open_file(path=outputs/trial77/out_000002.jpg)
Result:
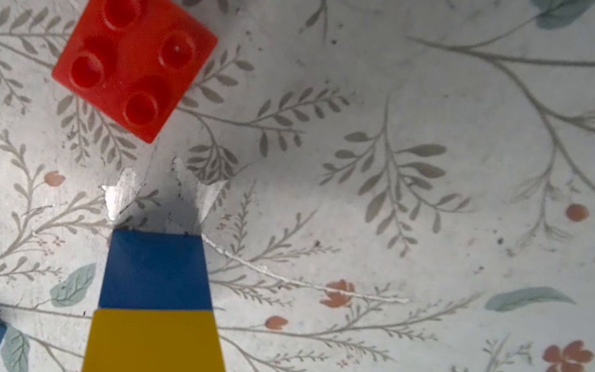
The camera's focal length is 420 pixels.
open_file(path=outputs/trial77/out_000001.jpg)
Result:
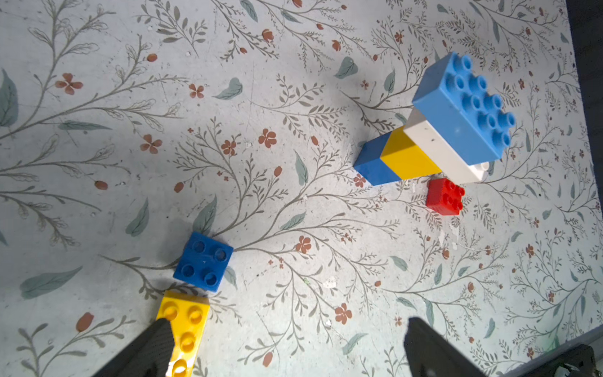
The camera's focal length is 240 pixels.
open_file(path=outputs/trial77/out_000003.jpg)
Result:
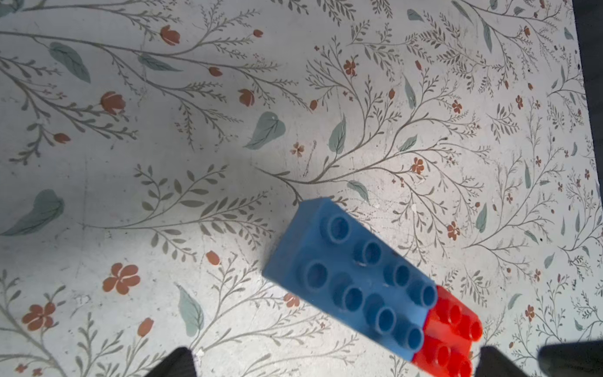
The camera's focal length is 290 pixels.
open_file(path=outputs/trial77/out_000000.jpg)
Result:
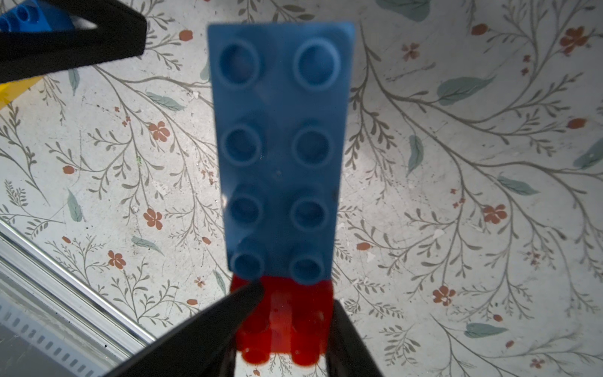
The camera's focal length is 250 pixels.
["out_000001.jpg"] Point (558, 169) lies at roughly 439 mm from the camera.
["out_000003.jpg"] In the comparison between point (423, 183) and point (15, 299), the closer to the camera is point (15, 299).
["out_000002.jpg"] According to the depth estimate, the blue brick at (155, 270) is 121 mm from the camera.
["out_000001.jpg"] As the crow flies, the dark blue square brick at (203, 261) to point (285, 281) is 75 mm.
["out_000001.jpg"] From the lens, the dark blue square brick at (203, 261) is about 167 mm away.
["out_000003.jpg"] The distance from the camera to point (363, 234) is 98 mm.
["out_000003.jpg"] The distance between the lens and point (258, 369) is 197 mm.
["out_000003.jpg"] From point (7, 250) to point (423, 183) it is 288 mm.
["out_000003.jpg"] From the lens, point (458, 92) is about 308 mm away.
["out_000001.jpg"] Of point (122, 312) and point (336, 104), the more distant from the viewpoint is point (336, 104).
